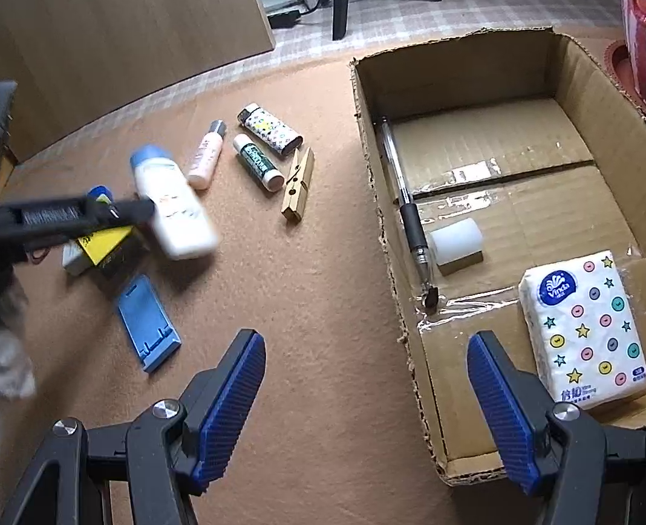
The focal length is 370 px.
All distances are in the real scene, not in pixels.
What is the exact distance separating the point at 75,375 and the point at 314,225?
245 millimetres

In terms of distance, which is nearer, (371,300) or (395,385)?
(395,385)

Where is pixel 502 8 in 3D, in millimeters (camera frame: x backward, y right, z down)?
(-324, 204, -298)

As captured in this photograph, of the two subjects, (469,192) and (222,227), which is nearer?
(469,192)

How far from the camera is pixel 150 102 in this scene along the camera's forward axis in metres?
0.420

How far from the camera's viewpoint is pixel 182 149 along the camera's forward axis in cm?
34.0

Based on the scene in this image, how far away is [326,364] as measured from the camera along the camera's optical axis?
8.23 inches

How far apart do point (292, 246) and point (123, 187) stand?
0.221 metres

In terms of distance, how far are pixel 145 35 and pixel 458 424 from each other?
0.504m

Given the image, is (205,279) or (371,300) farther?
(205,279)

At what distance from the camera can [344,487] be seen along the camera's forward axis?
0.575ft

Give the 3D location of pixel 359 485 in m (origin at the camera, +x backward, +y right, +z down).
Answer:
(-0.174, 0.016, 0.120)

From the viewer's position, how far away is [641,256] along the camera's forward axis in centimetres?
16.6

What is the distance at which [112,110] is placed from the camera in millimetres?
449

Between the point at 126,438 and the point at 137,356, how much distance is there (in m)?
0.209

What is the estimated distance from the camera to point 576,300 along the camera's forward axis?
145 mm

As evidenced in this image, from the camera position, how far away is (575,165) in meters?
0.208

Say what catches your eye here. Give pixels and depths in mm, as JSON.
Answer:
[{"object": "tissue pack", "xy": [587, 328], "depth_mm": 138}]
